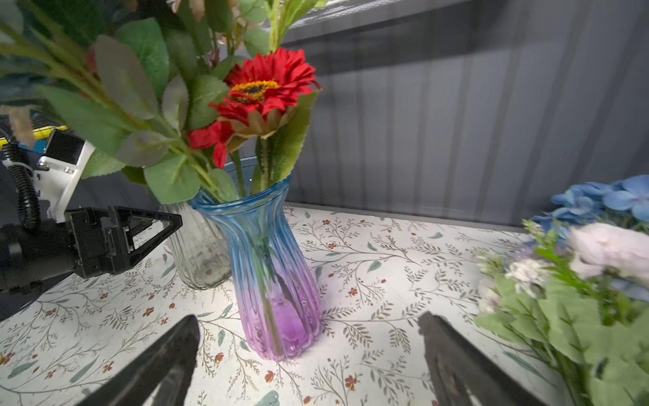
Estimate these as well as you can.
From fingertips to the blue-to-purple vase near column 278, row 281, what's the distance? 0.148 m.
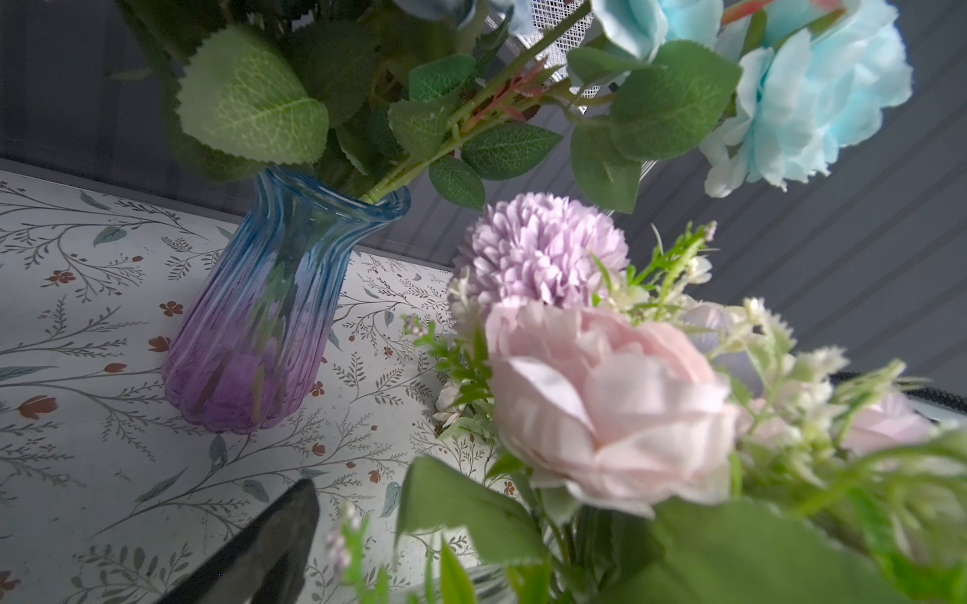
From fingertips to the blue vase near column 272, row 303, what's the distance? 0.201 m.
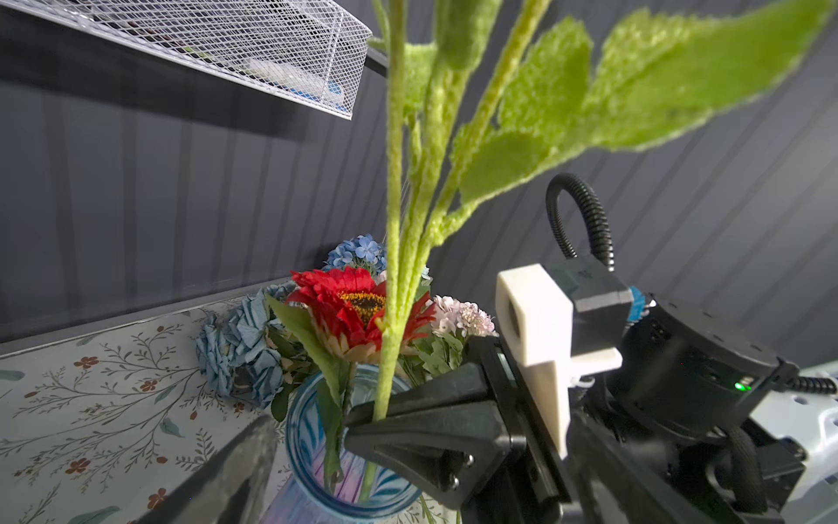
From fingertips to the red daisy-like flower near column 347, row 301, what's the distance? 0.080 m.
